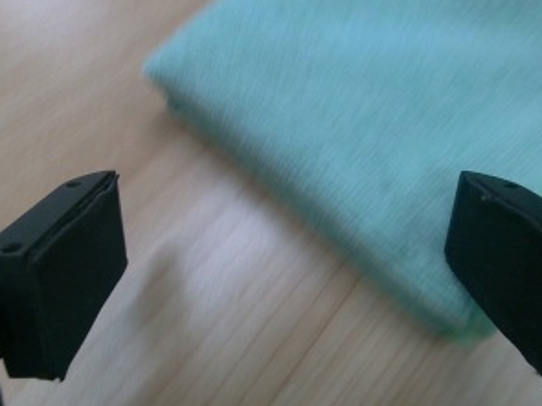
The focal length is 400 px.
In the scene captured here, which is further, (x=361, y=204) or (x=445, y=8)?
(x=445, y=8)

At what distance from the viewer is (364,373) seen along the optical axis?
0.344 ft

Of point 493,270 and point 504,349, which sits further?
point 504,349

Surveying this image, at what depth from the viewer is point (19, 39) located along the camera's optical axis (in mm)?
149

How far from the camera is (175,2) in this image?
0.510 ft

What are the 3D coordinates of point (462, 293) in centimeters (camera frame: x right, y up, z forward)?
(4.5, -2.1, 9.5)

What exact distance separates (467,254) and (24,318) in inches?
3.50

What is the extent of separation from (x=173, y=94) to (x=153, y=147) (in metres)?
0.019

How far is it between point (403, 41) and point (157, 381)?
12.8 cm

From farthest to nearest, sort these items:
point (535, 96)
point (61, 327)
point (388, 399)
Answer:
point (535, 96), point (388, 399), point (61, 327)

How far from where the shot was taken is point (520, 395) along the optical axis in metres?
0.103

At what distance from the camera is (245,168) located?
0.419 ft

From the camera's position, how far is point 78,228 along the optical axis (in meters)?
0.075

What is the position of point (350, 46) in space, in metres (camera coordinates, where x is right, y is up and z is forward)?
(0.026, 0.051, 0.129)

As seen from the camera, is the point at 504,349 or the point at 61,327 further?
the point at 504,349

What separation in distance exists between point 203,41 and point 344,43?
0.046 meters

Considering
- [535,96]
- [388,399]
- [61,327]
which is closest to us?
[61,327]

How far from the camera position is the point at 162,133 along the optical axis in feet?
0.436

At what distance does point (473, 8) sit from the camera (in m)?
0.141

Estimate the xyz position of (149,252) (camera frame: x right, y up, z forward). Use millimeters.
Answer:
(-36, -15, 117)

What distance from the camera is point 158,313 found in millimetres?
111

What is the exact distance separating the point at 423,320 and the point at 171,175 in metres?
0.086

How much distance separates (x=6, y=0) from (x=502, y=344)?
21.3cm
